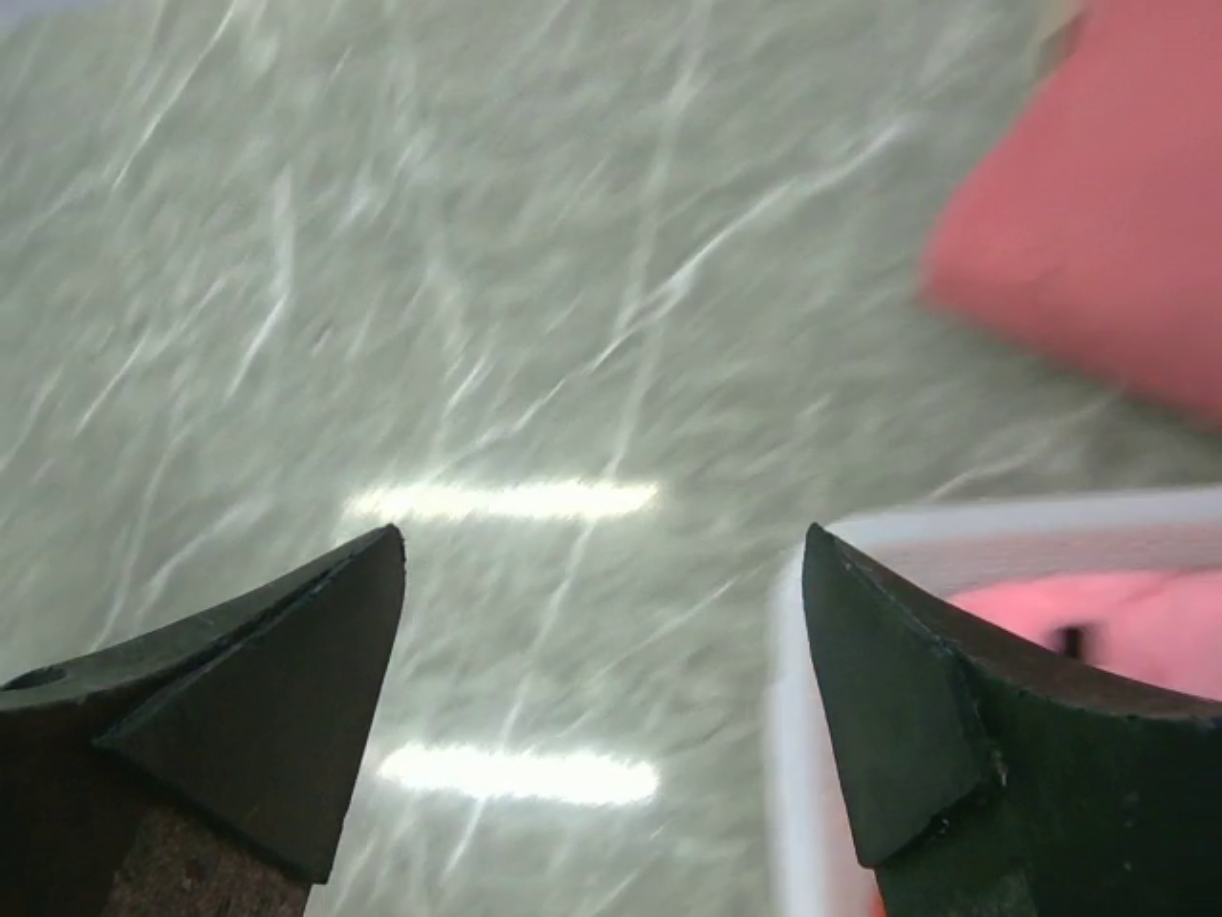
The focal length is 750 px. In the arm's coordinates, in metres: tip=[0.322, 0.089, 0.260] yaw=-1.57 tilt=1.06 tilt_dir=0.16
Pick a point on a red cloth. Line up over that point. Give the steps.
Red cloth: pixel (1079, 243)
Spot straight below the gripper: (748, 567)
Offset right in the image ≈ 0.149 m
Offset up in the image ≈ 0.133 m
Image right, in the arm's axes = (cos(yaw), sin(yaw)) = (cos(-1.57), sin(-1.57)) = (0.001, -1.000)
Image up, in the arm's axes = (-sin(yaw), cos(yaw)) = (1.000, 0.001)
Move = offset right * image right + offset up * image up = 0.149 * (0.001, -1.000) + 0.133 * (1.000, 0.001) = (0.133, -0.149) m
Goal = tip + move = (0.322, 0.089) + (0.133, -0.149) = (0.455, -0.060) m
Length of the move = sqrt(0.133^2 + (-0.149)^2) = 0.200 m
Lined up before moving (within 0.02 m)? 0.200 >= 0.02, so no
